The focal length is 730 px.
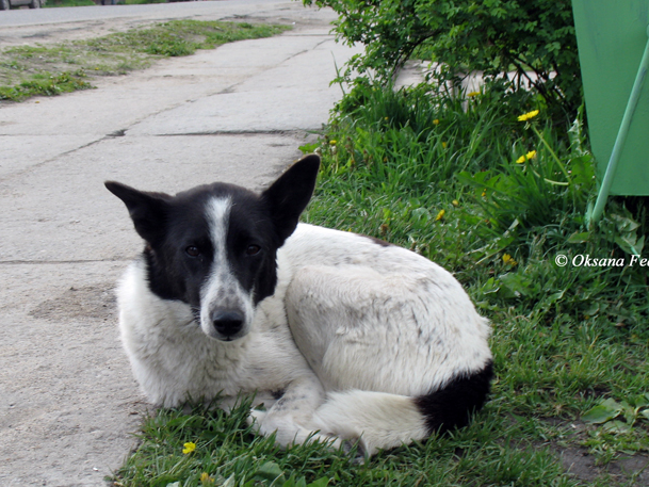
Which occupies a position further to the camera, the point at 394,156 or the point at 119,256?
the point at 394,156

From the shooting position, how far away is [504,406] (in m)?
2.75

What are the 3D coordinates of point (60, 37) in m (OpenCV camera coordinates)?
(-4.94, -3.84, 13.79)

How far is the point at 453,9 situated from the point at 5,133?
15.9 ft

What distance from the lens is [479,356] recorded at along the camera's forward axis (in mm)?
2657

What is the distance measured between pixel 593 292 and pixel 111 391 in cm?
221

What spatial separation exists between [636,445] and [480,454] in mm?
578

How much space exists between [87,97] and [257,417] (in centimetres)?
758

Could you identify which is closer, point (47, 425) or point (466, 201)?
point (47, 425)

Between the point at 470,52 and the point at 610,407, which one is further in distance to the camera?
the point at 470,52

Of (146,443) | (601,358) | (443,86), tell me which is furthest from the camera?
(443,86)

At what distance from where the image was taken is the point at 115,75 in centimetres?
1089

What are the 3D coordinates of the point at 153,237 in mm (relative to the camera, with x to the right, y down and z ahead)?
(-620, -23, 2665)

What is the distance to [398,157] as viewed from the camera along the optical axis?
192 inches

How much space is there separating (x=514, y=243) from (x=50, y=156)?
4.20 metres

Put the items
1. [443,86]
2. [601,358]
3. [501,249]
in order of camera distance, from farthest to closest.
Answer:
[443,86] > [501,249] > [601,358]

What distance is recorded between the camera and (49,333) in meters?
3.20

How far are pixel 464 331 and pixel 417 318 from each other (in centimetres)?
18

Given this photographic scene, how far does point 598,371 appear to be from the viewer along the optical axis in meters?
2.94

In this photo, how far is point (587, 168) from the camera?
367cm

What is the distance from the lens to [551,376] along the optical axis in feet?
9.54

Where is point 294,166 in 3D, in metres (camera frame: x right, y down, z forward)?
(-0.11, -0.28, 2.69)

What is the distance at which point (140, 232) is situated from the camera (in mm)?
2670
